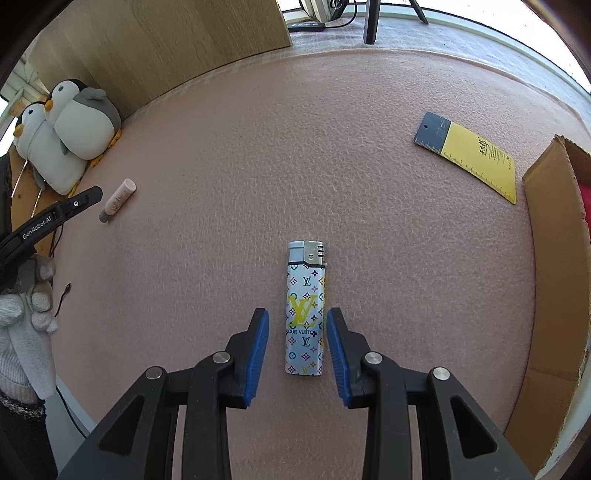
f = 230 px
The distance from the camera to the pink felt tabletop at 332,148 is 16 cm.
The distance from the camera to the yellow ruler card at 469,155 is 13 cm.
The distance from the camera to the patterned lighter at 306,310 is 12 cm.
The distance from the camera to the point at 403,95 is 15 cm.
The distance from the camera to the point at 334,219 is 14 cm.
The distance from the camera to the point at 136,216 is 20 cm.
